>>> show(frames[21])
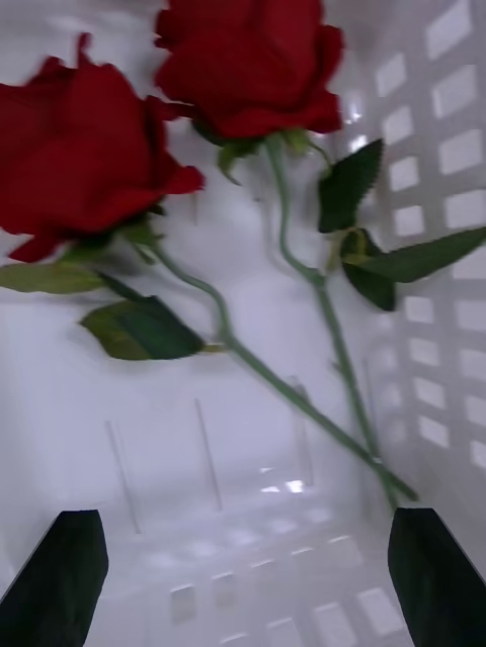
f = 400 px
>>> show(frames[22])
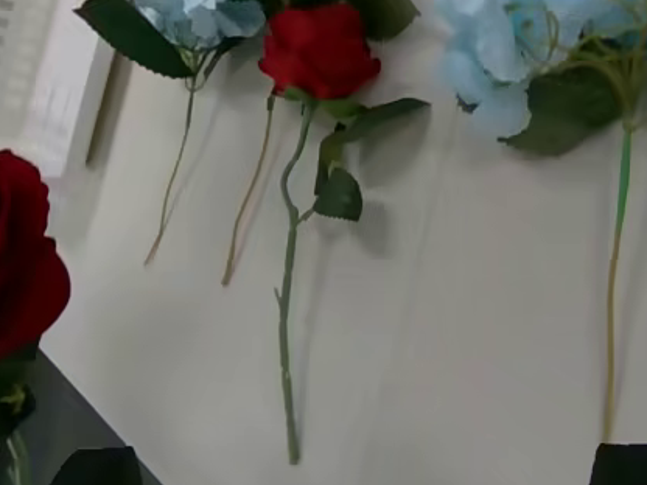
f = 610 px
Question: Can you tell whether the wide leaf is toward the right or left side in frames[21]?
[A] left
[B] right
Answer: [B]

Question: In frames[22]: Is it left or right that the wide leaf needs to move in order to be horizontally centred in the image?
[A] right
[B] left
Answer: [A]

